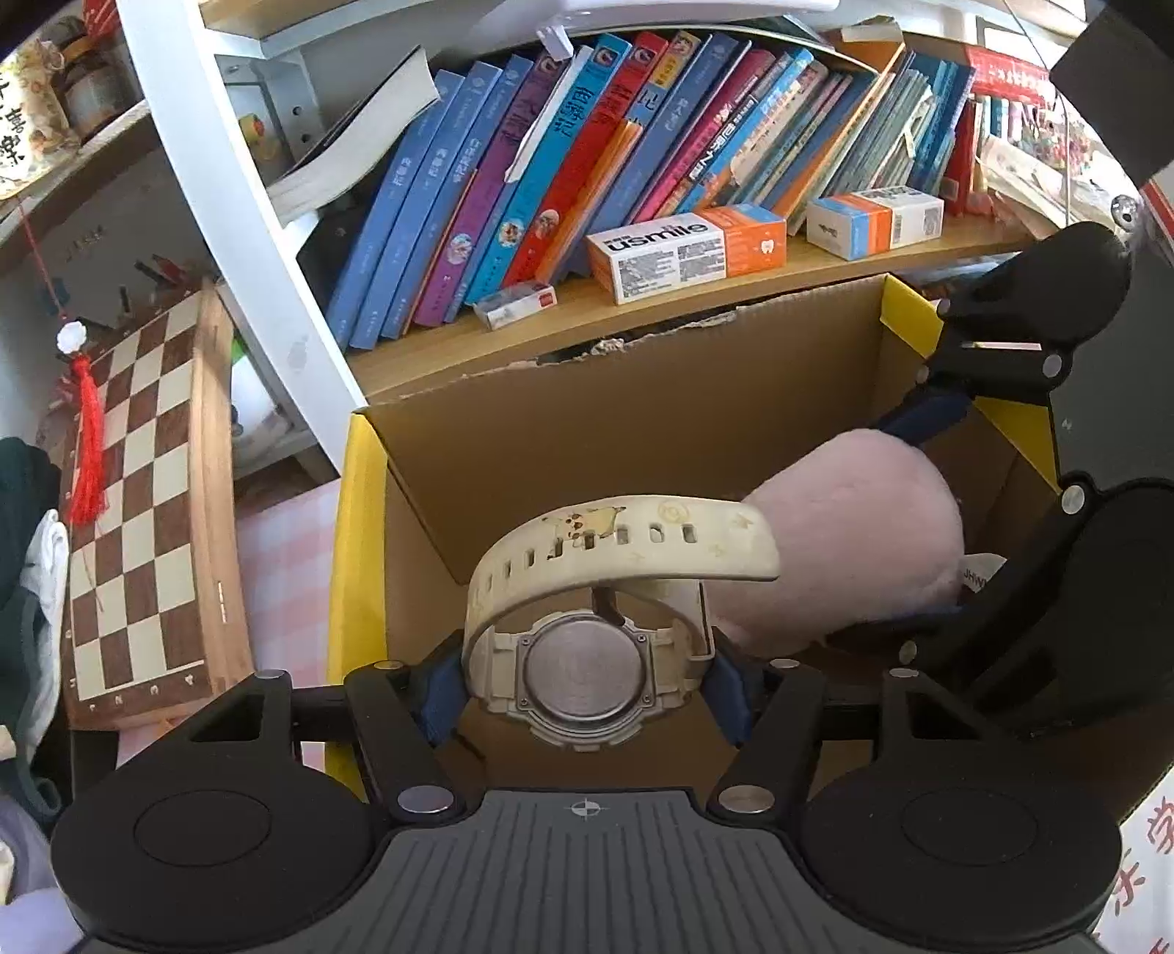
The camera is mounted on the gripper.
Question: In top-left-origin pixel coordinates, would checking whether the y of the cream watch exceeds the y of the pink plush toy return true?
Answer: yes

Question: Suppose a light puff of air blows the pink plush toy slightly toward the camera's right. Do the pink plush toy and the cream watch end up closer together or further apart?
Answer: further apart

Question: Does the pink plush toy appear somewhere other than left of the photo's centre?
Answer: yes

